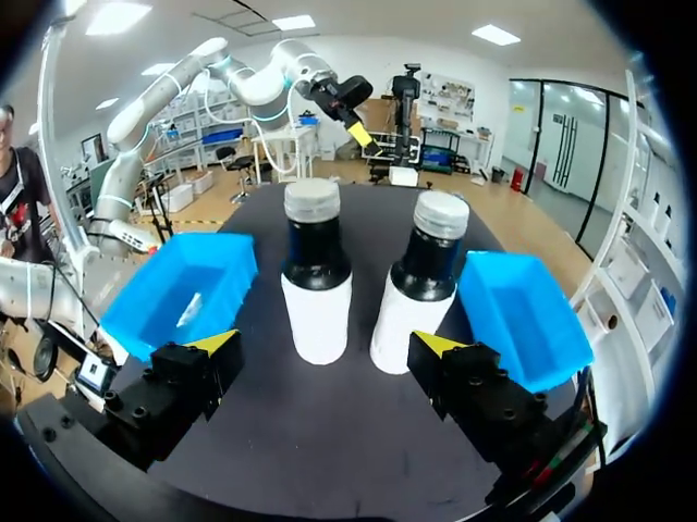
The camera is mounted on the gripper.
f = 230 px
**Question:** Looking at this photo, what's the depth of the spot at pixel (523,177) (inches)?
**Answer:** 122.7

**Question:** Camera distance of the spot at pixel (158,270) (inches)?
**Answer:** 11.6

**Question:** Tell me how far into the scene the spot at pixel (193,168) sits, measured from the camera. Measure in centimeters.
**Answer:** 388.7

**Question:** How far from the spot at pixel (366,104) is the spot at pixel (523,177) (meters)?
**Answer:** 3.230

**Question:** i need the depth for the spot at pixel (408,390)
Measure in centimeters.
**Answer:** 21.9

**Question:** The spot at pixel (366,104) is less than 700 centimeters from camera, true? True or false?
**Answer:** True.

